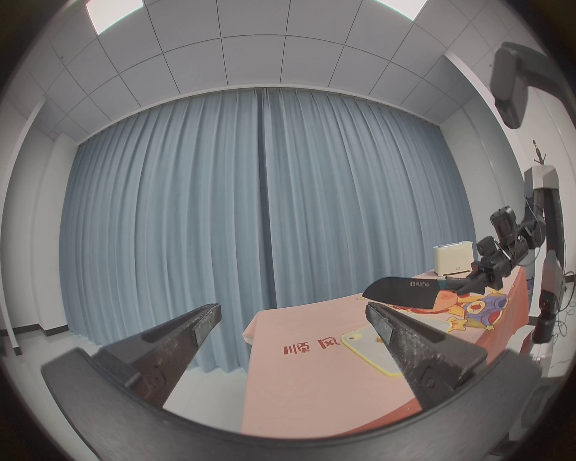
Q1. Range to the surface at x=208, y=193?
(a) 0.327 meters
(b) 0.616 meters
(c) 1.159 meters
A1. (c)

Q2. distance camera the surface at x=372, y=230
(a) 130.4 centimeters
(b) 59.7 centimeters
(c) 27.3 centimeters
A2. (a)

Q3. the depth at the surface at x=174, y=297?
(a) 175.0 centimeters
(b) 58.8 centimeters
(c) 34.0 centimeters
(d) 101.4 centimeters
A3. (d)

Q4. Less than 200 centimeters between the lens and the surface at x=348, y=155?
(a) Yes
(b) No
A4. (a)

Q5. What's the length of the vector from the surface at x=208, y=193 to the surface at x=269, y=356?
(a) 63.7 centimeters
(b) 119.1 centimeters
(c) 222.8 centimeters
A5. (b)

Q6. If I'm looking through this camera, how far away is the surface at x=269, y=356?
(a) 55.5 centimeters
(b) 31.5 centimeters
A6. (b)

